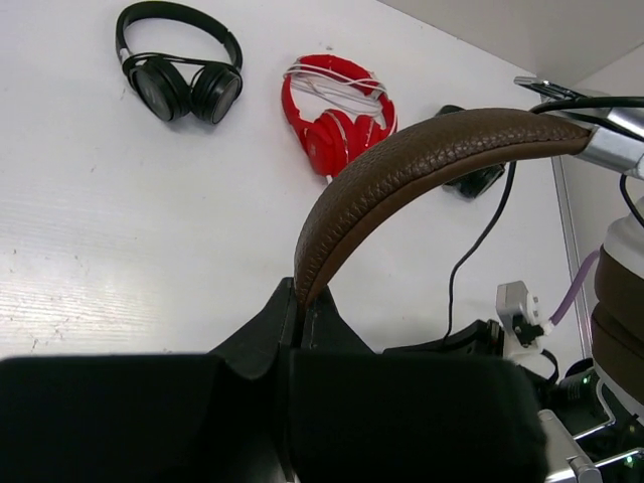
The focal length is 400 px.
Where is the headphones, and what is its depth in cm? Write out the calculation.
Pixel: (162, 88)
Edge pixels: (118, 57), (241, 67)
Span in the image = √((241 − 118)² + (67 − 57)²) = 123 px
Actual span ≈ 14.1 cm
Depth = focal length × actual span ÷ span in the image = 400 × 14.1 ÷ 123 = 45.9 cm
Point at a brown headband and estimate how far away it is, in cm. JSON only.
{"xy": [437, 150], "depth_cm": 10.0}
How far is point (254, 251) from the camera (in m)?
0.482
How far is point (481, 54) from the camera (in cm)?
80.1
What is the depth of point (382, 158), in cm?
10.7
